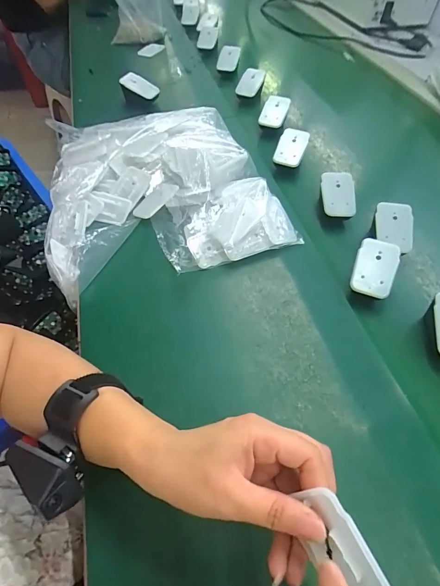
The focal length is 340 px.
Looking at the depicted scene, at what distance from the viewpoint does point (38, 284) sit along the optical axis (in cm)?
56.1

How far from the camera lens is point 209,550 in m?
0.26

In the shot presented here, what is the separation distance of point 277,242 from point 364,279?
0.11 meters

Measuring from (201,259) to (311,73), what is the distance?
2.405 feet

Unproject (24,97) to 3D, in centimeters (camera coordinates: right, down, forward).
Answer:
(-88.4, -88.4, 154.7)

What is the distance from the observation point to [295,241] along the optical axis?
1.402ft

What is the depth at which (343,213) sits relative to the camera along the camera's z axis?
0.45m

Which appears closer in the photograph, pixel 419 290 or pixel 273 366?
pixel 273 366

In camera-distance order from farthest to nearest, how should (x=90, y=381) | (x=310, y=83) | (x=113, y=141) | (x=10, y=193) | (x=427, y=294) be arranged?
(x=310, y=83), (x=10, y=193), (x=113, y=141), (x=427, y=294), (x=90, y=381)

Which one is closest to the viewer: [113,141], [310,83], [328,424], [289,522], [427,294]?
[289,522]

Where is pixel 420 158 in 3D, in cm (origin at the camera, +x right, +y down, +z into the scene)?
(49.2, -32.9, 84.1)

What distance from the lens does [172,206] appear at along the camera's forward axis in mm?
457

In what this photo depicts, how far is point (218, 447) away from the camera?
0.21 meters

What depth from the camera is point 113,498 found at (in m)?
0.27

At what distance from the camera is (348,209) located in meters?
0.45

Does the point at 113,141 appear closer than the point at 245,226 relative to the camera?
No

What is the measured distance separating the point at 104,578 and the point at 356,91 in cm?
103.0

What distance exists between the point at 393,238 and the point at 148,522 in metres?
0.39

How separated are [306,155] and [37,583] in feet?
1.90

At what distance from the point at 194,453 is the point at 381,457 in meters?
0.19

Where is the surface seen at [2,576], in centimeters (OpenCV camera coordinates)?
(-16.7, 21.7, 26.3)

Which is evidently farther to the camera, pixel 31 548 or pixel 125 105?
pixel 125 105

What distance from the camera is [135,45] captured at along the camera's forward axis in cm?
70.1
